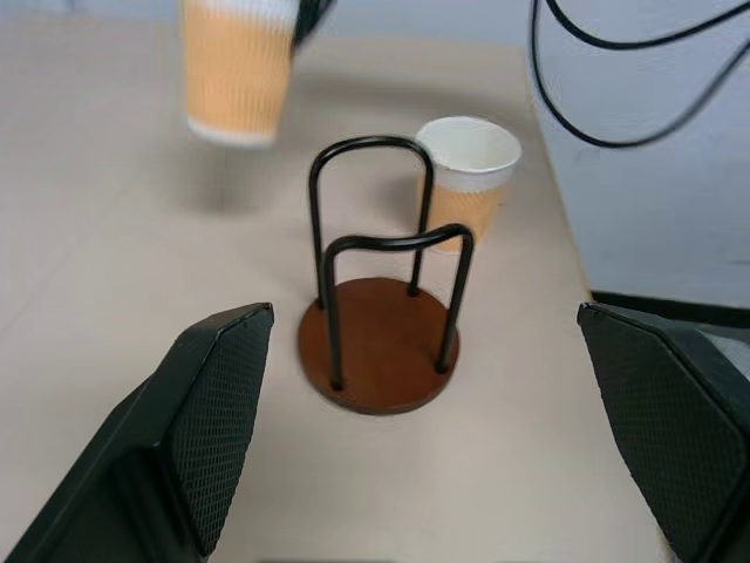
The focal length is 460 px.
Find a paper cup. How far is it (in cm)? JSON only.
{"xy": [236, 40], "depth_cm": 25.8}
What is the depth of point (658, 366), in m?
0.074
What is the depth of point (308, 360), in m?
0.288
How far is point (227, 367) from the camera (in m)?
0.077
